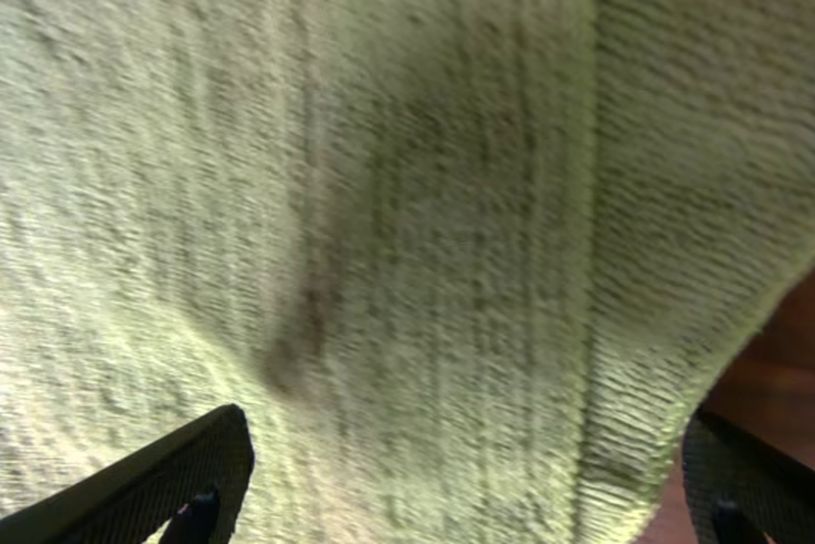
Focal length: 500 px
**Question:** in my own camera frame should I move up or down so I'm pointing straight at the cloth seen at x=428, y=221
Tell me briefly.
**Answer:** Head up to aim at the cloth seen at x=428, y=221.

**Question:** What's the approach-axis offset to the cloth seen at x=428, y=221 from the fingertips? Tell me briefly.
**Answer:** Roughly 0.6 inches ahead of the tips.

